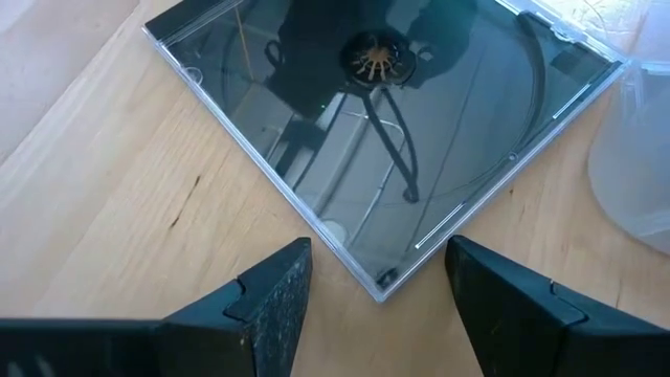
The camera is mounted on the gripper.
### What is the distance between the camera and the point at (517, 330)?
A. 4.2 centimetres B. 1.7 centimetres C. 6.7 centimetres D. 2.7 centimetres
C.

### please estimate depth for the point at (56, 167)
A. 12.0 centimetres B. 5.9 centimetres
A.

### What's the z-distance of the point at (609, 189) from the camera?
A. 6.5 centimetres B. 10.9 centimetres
B.

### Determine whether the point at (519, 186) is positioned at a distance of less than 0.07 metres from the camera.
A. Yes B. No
B.

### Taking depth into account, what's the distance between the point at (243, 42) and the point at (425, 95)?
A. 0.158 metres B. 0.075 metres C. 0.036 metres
B.

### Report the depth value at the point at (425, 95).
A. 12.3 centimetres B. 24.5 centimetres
A.

